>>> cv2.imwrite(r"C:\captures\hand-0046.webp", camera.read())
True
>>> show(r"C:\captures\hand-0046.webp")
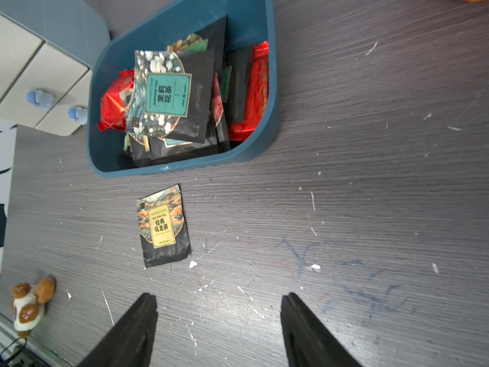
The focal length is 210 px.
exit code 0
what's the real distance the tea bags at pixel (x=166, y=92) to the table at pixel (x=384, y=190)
212 mm
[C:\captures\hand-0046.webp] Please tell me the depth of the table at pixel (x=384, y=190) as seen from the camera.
181 mm
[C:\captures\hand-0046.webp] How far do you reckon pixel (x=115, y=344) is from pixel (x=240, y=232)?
168 mm
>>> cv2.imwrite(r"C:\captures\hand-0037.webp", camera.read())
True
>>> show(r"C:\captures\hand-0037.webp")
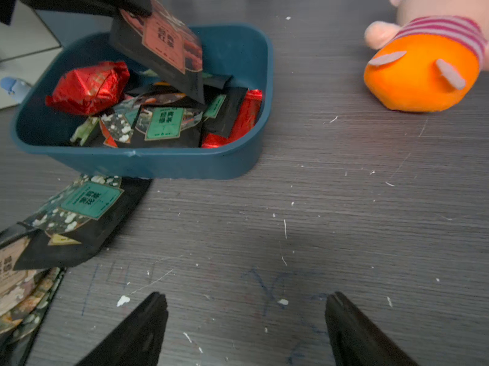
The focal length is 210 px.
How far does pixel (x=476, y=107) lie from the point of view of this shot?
213 mm
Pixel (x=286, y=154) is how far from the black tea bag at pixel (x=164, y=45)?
147 mm
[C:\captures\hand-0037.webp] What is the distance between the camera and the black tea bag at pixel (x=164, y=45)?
182 mm
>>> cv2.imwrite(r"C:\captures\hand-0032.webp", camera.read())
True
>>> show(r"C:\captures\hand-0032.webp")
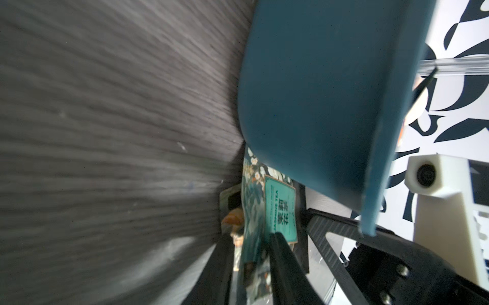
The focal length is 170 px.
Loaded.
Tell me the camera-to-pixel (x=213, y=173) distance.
85 mm
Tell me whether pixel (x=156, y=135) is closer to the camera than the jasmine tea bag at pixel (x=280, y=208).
yes
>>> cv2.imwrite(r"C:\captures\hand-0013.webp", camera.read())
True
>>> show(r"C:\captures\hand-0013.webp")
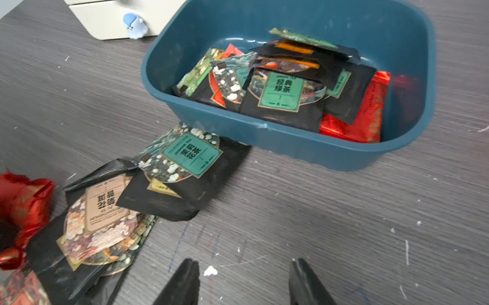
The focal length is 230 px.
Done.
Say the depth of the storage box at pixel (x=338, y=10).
224 mm
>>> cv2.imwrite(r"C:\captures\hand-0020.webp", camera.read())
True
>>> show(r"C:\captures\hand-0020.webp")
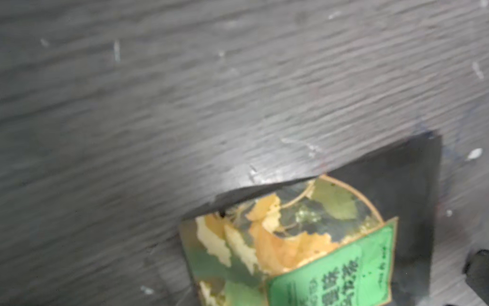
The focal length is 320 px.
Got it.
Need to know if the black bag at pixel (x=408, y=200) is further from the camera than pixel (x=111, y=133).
yes
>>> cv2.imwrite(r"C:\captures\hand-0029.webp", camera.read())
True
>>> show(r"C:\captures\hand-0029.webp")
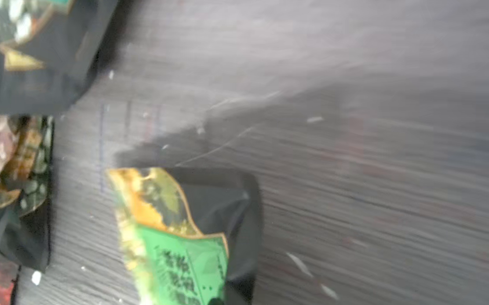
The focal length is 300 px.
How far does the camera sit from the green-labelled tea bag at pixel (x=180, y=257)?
106 mm
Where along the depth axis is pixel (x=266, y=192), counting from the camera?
116 mm
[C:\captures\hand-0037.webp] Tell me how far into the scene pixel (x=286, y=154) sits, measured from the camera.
220 mm
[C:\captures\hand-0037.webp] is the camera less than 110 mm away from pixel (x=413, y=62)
no
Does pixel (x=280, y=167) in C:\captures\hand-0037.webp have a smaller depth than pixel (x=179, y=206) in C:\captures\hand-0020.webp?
no
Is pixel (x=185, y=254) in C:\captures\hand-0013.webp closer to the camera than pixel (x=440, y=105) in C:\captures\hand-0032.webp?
yes
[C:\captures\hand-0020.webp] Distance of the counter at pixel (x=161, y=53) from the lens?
70 mm
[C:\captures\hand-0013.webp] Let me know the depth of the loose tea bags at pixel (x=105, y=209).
207 mm
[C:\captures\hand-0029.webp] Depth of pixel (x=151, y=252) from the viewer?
112 mm
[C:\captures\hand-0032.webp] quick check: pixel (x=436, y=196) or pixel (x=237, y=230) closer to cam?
pixel (x=237, y=230)
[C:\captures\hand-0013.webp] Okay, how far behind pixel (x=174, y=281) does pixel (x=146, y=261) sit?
117 mm
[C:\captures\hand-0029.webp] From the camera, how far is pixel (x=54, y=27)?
114 mm
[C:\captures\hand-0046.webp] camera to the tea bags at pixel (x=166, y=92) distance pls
195 mm
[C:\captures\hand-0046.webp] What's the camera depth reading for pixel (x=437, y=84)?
175 mm
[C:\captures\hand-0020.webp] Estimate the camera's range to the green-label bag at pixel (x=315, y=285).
93 mm
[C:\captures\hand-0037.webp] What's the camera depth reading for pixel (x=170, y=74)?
179 mm
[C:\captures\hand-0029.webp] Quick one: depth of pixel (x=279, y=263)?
119 mm
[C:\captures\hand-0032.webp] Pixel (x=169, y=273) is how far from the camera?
77 mm
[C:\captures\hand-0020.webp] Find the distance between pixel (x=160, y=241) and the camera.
80 mm
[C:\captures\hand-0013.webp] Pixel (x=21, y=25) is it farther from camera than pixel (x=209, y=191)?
yes
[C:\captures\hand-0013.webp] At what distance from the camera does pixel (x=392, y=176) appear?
195 mm
